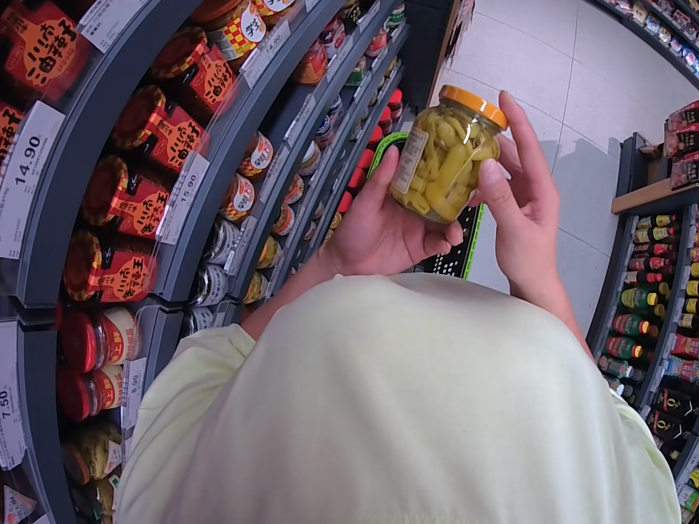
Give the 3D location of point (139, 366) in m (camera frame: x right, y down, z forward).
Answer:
(-0.260, 0.118, 0.314)

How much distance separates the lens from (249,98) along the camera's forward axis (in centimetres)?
34.2

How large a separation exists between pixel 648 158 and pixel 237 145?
2.013 m

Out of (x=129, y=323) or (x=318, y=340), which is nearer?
(x=318, y=340)

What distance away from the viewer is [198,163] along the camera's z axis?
31.3 centimetres

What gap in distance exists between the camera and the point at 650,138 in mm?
1409

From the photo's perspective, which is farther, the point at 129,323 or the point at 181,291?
the point at 181,291

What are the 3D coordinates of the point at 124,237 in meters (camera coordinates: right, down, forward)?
(-0.233, -0.028, 0.271)

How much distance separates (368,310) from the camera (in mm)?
200

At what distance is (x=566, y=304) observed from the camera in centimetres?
23.0

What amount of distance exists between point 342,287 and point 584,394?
179 mm

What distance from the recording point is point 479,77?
143.9 cm

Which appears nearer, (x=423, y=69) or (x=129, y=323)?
(x=129, y=323)

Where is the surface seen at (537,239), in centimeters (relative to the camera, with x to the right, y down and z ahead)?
(12.8, -1.7, 19.4)

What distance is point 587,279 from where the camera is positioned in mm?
1340

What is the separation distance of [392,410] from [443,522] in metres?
0.066

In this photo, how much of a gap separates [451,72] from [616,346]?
162.3cm

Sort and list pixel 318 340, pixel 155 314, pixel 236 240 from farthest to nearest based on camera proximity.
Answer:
pixel 236 240
pixel 155 314
pixel 318 340

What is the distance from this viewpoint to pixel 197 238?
1.125ft

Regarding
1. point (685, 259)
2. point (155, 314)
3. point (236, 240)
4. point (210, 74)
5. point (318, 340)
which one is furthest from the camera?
point (685, 259)

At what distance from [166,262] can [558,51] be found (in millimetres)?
2427

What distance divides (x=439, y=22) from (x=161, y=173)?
96.9cm

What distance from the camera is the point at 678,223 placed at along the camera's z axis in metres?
0.871
